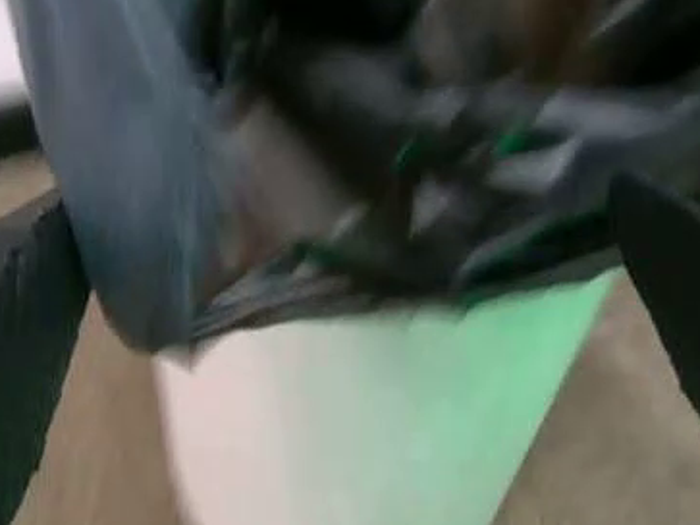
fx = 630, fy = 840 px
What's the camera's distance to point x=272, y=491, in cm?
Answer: Roughly 26.1 centimetres from the viewpoint.
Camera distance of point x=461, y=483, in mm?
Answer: Around 259 millimetres.
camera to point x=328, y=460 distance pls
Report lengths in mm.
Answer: Point x=328, y=460 sits about 239 millimetres away.
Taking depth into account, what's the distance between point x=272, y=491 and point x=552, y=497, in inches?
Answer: It's about 8.4 inches.
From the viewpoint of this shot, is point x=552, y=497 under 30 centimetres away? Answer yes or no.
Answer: no
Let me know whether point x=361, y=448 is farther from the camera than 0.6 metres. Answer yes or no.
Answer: no
